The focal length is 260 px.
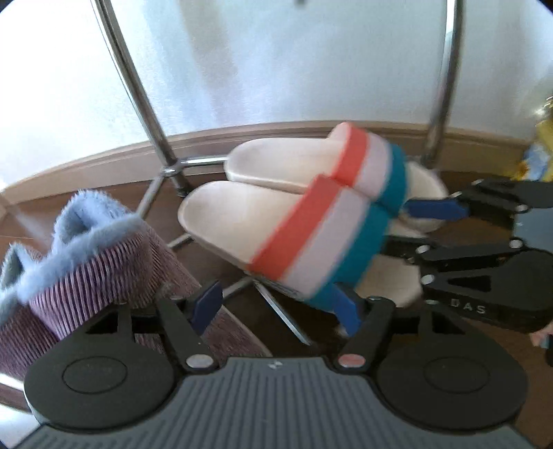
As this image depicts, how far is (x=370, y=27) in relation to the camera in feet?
0.724

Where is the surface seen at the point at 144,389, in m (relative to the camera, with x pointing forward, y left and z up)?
(0.045, 0.032, -0.038)

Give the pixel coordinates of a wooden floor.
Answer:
[45,221]

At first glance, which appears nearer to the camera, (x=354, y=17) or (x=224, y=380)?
(x=224, y=380)

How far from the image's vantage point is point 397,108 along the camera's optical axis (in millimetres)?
306

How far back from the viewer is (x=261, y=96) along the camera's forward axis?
321 mm

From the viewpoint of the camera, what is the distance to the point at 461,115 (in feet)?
0.940

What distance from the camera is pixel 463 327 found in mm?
67

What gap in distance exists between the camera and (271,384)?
5.3cm

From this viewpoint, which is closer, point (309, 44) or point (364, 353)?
point (364, 353)

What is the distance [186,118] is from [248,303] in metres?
0.291

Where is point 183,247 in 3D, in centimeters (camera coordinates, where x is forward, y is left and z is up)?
(30.5, 12.2, -2.3)

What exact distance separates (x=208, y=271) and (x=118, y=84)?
0.323 metres

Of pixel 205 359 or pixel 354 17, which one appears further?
pixel 354 17

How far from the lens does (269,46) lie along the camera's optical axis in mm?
261

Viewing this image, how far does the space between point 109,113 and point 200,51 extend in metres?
0.209

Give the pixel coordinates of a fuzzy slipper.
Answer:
(104, 249)

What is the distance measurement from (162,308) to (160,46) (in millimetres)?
344

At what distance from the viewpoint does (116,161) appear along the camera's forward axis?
41.1cm
